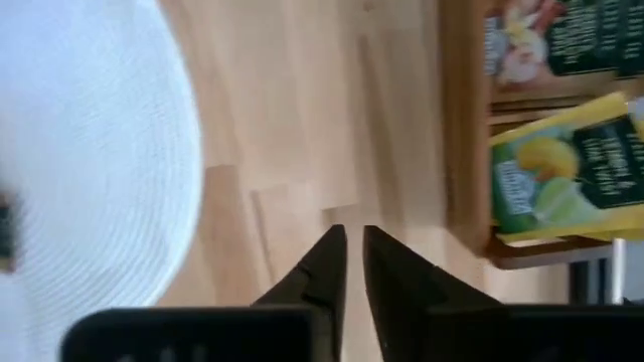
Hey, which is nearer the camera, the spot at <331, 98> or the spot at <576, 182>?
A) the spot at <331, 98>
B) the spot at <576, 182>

B

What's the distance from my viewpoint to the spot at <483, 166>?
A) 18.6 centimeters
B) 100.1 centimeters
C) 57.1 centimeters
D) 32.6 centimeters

A

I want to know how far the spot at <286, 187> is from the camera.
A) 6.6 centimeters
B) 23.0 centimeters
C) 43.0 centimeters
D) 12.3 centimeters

B

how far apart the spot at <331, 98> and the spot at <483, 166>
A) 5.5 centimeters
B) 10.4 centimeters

B

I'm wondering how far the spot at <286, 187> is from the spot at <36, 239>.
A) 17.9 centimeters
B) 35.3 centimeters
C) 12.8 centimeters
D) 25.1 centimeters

A

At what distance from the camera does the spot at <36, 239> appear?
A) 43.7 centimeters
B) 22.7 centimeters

B

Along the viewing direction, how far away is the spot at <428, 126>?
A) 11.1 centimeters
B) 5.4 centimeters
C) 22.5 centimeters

C

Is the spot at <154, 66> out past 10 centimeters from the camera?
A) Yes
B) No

A

